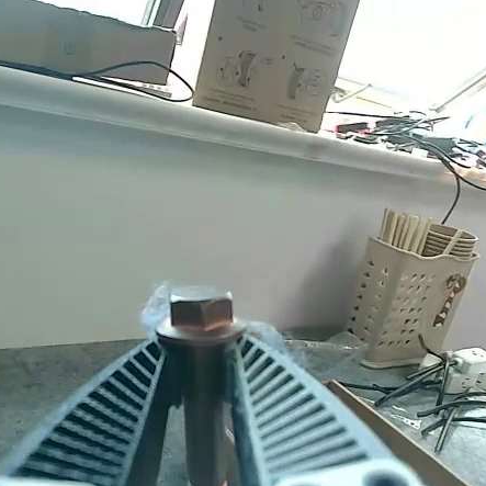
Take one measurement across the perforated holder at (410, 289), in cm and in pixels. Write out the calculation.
Physical span ≈ 15.5 cm
Edges: (395, 366), (420, 256)
Span in pixels = sqrt((420 - 395)^2 + (366 - 256)^2) = 113 px
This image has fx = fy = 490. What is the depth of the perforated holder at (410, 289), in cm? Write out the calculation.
Distance from the camera = focal length * physical span / span in pixels = 490 * 15.5 / 113 = 67.2 cm
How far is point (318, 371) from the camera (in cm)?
60.2
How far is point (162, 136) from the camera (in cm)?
51.4
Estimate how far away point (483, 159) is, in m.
0.790
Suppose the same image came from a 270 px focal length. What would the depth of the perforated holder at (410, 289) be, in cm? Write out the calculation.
Distance from the camera = focal length * physical span / span in pixels = 270 * 15.5 / 113 = 37.0 cm
